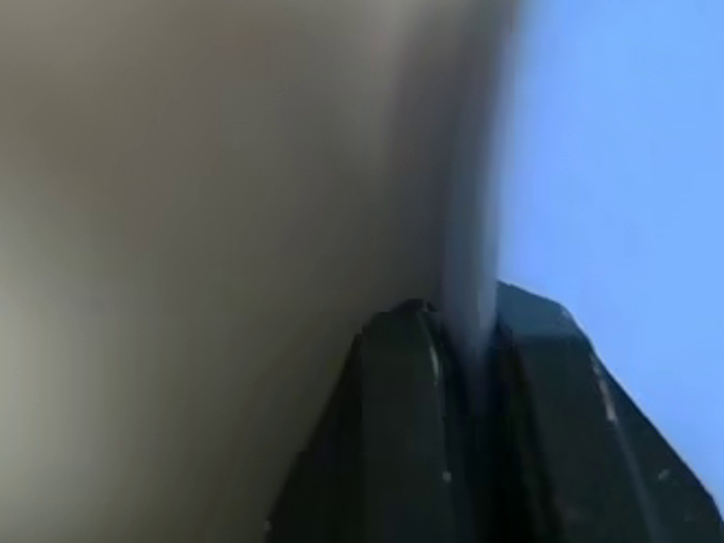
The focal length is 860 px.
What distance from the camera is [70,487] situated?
0.081m

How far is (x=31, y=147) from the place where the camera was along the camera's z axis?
84 mm

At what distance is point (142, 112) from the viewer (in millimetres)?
90

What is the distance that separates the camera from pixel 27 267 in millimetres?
83

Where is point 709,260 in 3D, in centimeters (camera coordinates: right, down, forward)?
(4.8, -0.2, 11.9)

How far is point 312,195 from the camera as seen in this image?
0.098 meters

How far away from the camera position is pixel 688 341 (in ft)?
0.379

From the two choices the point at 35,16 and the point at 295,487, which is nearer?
the point at 295,487

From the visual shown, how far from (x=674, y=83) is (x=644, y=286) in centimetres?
2.8

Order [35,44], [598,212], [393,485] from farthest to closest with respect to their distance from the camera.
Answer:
[598,212]
[35,44]
[393,485]

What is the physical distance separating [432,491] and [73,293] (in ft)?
0.137

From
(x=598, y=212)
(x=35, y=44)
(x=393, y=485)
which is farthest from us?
(x=598, y=212)

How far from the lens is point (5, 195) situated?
3.26 inches

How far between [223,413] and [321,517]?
2.9 centimetres

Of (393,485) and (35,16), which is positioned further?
(35,16)

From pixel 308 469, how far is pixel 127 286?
1.25 inches

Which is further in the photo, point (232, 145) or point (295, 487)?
point (232, 145)

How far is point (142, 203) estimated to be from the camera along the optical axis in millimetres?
89

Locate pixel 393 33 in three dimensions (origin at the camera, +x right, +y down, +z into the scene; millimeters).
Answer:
(4, -30, 107)

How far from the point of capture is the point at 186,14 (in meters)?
0.094

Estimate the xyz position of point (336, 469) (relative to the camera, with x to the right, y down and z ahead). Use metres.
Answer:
(-0.002, 0.015, 0.065)

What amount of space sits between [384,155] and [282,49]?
17 mm
